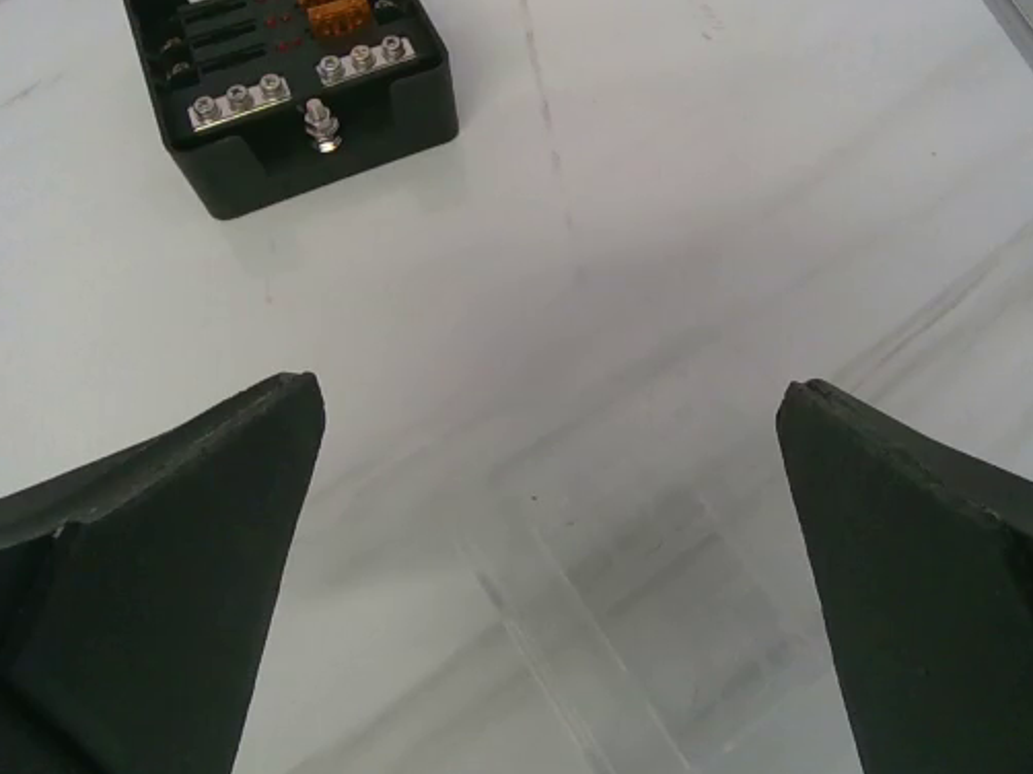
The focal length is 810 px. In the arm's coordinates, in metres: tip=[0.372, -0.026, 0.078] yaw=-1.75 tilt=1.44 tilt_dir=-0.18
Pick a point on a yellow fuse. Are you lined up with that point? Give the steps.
Yellow fuse: pixel (334, 19)
Where the gripper would land if lowered vertically: (544, 508)
Gap right in the picture ~ -0.067 m
Gap up in the picture ~ 0.144 m
Picture right, in the arm's axes = (cos(yaw), sin(yaw)) = (cos(-1.75), sin(-1.75)) = (-0.178, -0.984)
Picture up, in the arm's axes = (-sin(yaw), cos(yaw)) = (0.984, -0.178)
Move = gap right * picture right + gap up * picture up = -0.067 * (-0.178, -0.984) + 0.144 * (0.984, -0.178) = (0.154, 0.040) m
Target = tip + move = (0.372, -0.026) + (0.154, 0.040) = (0.526, 0.014) m
Distance to move = sqrt(0.154**2 + 0.040**2) = 0.159 m
Lined up (within 0.02 m)? 0.159 >= 0.02, so no
